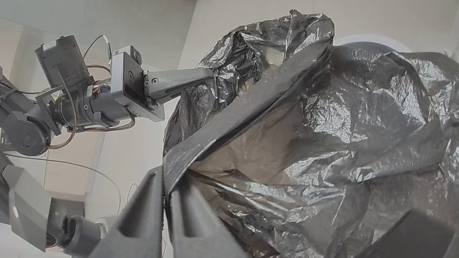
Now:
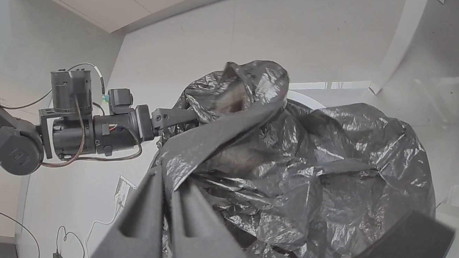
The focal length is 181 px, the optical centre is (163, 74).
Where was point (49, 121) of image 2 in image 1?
moved
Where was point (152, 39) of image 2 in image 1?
[227, 2]
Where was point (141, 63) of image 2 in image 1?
[218, 26]
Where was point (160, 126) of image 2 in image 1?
moved
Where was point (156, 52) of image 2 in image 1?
[233, 14]
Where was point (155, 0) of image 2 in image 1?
out of view
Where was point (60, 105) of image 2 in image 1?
moved
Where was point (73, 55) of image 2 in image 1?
[150, 24]
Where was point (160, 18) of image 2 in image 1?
out of view
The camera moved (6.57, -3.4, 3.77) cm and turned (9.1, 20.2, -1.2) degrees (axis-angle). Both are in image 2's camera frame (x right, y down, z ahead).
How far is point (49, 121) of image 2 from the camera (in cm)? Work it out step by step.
Same point in image 1: it moved, so can't triangulate
Depth by eye: about 22.4 cm
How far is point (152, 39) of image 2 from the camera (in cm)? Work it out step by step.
Same point in image 1: (227, 2)
Lens distortion: too large to triangulate
Depth by eye: about 92.9 cm
